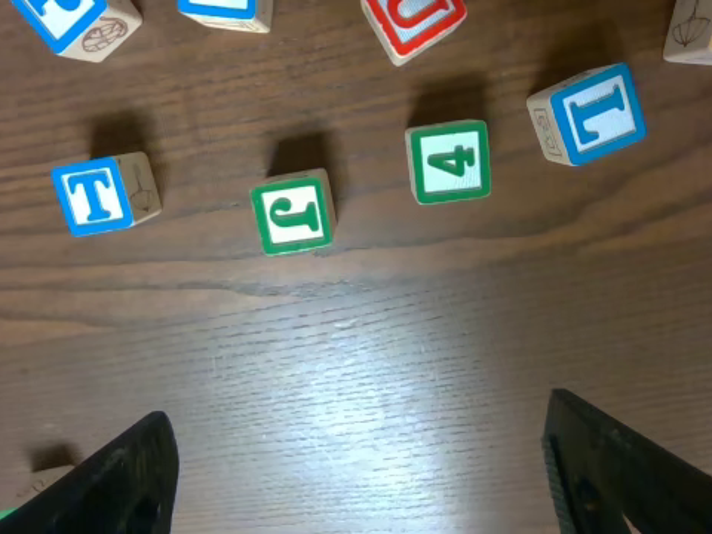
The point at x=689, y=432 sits 258 millimetres from the camera.
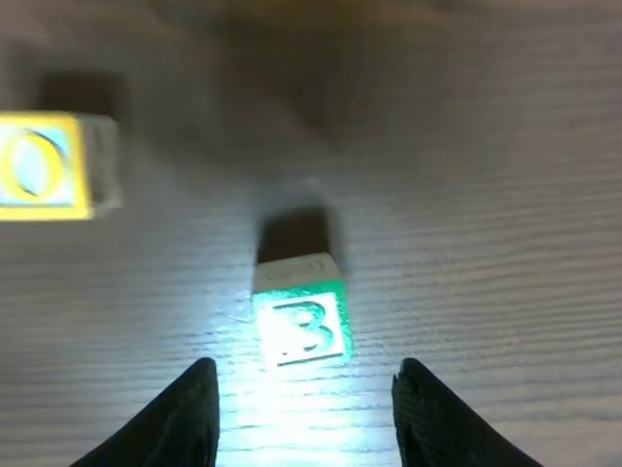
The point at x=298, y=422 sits 175 millimetres from the camera.
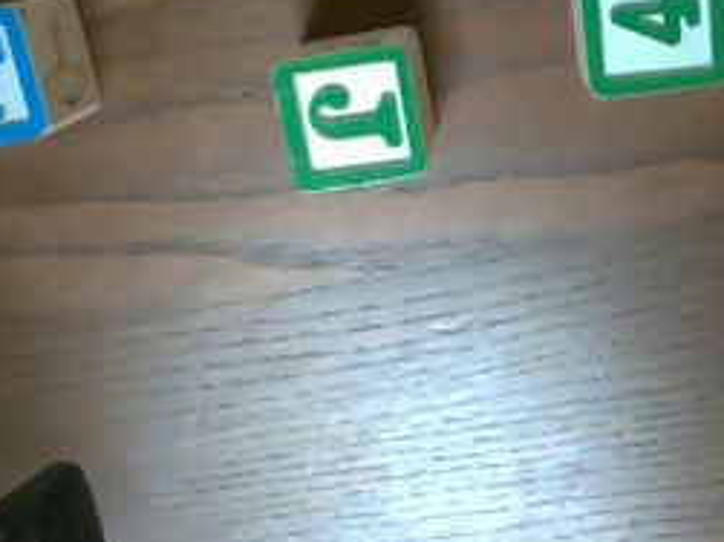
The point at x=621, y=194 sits 231 millimetres from the camera.
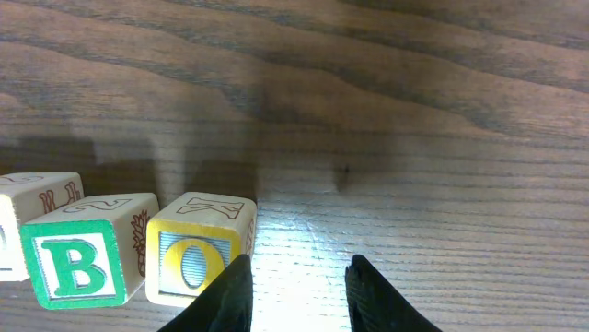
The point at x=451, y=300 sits 130 millimetres from the camera.
